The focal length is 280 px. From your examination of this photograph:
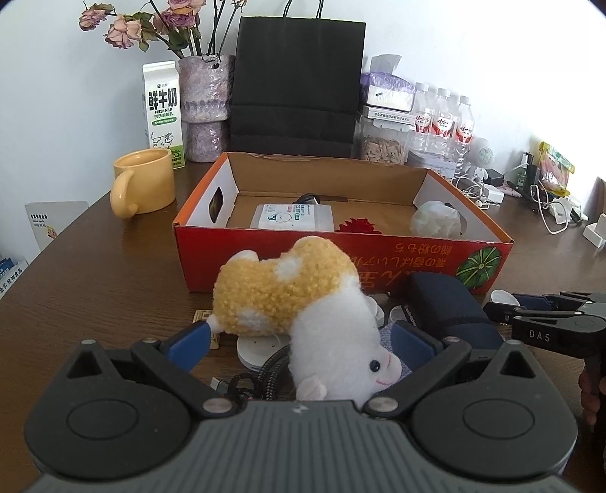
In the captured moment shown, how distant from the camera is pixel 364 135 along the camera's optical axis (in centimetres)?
54.1

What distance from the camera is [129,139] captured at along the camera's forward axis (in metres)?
0.639

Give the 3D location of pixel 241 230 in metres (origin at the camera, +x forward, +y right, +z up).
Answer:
(0.212, -0.046, 0.018)

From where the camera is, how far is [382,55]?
478 mm

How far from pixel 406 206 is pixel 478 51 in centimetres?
52.7

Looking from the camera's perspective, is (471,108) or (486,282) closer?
(486,282)

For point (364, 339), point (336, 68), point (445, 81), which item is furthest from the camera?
point (445, 81)

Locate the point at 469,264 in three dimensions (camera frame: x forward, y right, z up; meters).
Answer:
(0.245, 0.167, -0.011)

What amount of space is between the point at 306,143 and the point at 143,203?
0.343 m

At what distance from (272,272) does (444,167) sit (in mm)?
536

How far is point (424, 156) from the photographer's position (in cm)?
54.5

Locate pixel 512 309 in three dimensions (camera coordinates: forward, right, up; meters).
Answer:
(0.201, 0.192, -0.050)

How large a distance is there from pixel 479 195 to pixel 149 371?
0.671 m

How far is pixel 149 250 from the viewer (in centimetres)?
29.9

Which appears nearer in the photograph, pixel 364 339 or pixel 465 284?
pixel 364 339

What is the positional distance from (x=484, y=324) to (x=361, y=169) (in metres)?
0.304

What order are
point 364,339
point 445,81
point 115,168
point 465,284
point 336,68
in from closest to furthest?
point 364,339 → point 465,284 → point 115,168 → point 336,68 → point 445,81

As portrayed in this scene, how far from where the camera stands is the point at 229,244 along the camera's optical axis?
22.0 cm

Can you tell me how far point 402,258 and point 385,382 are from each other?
0.123 m

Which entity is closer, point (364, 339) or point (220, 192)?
point (364, 339)

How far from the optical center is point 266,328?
7.27 inches

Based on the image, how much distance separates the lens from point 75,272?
9.99 inches

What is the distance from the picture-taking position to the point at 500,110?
0.566m
